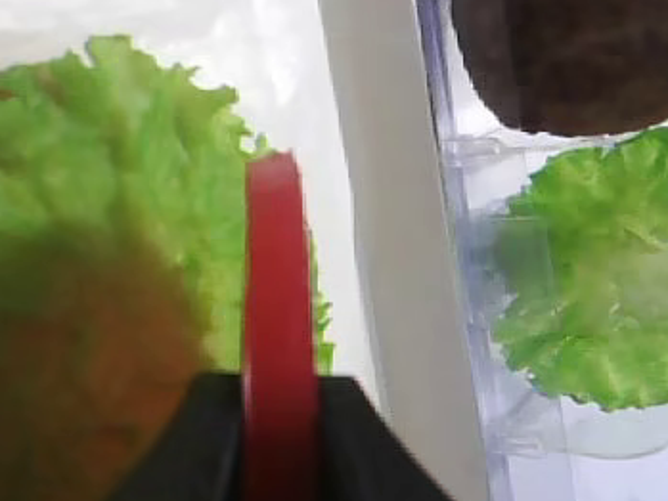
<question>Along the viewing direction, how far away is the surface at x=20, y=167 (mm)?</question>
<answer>150 mm</answer>
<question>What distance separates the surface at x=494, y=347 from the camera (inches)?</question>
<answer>13.4 in</answer>
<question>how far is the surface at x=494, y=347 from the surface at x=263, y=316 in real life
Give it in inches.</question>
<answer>9.6 in</answer>
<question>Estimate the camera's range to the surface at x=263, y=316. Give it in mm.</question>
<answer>107 mm</answer>
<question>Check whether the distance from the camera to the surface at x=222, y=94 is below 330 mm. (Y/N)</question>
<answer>Y</answer>
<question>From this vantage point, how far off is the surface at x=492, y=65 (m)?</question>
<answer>0.302 m</answer>
